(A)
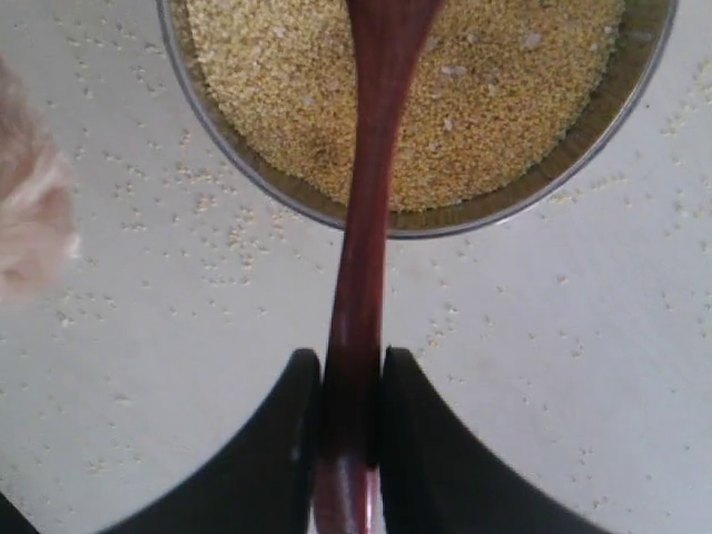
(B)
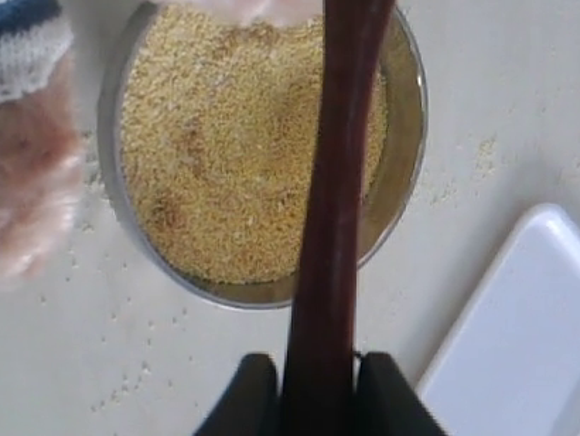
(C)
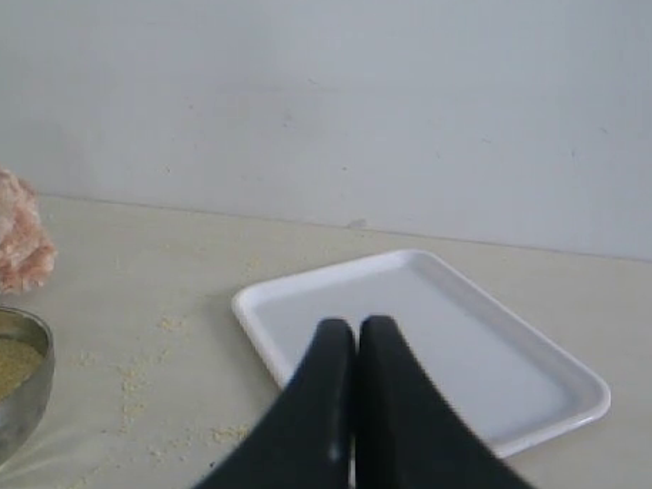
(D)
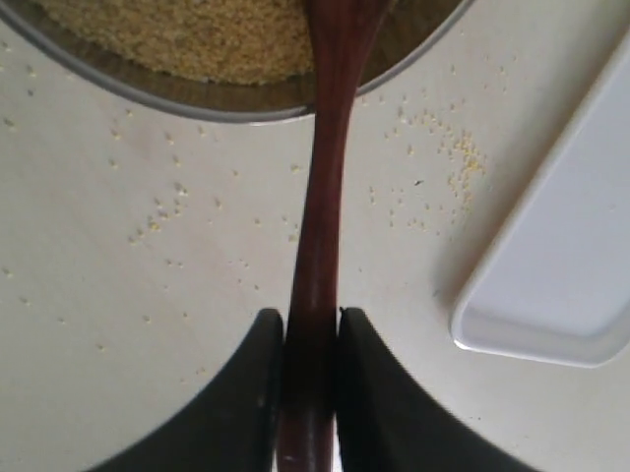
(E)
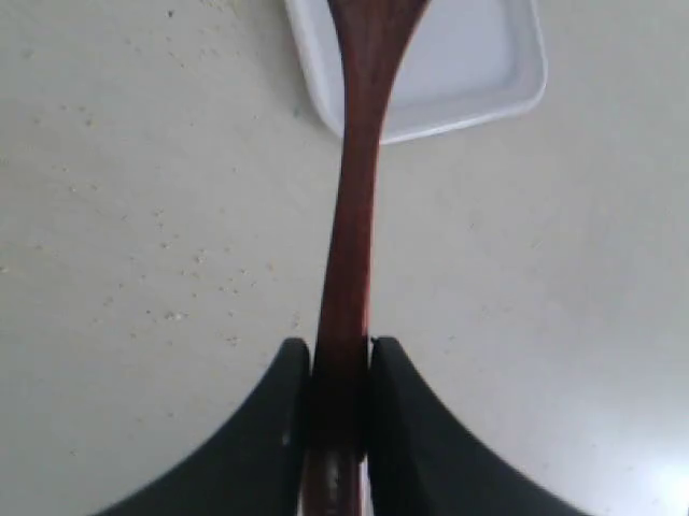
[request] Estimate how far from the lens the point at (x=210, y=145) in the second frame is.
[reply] 0.267 m.
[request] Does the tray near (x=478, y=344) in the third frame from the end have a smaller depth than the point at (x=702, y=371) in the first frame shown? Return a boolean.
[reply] False
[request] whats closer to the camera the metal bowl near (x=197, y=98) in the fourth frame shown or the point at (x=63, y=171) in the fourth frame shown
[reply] The metal bowl near (x=197, y=98) in the fourth frame shown.
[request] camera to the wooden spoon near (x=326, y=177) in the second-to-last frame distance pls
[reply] 0.108 m.
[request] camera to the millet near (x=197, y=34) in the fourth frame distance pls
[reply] 0.121 m.
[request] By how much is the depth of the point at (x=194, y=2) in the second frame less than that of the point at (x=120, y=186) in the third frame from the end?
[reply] 0.654 m.
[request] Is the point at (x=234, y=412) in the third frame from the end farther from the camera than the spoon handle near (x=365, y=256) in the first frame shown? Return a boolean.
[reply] True
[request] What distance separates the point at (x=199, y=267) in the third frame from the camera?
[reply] 0.670 m.
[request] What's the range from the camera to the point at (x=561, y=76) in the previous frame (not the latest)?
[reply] 0.234 m.
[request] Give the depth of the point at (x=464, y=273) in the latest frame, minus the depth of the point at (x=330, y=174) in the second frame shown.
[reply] 0.245 m.
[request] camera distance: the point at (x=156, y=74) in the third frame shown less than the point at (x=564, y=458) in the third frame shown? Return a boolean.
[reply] False
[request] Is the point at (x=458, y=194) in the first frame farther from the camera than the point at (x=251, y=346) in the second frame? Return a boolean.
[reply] False
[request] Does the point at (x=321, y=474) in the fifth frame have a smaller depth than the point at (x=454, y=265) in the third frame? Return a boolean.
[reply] True
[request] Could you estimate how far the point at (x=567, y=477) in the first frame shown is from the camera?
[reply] 0.255 m.
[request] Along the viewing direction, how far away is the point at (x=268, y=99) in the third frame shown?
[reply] 0.695 m.
